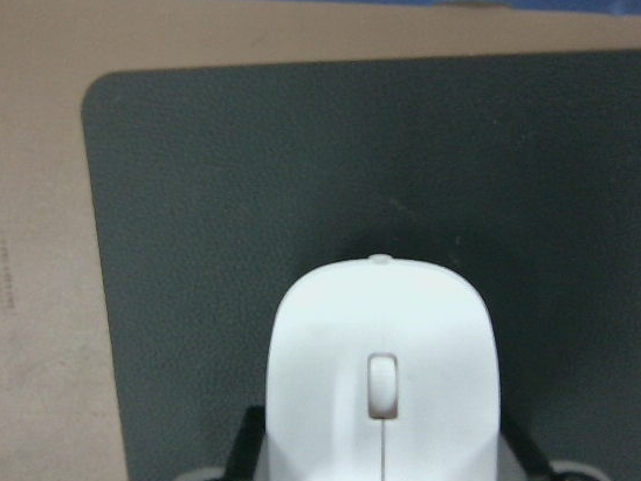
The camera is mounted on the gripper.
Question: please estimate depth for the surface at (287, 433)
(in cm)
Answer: It's 13.9 cm away.

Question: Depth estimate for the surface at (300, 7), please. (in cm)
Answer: 14.4 cm.

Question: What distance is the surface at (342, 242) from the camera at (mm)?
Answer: That's 155 mm.

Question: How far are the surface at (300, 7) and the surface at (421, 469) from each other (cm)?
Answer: Just about 12.4 cm.

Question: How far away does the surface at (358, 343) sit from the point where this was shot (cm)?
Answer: Roughly 13.8 cm.

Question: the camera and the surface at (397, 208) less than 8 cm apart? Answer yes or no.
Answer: No.

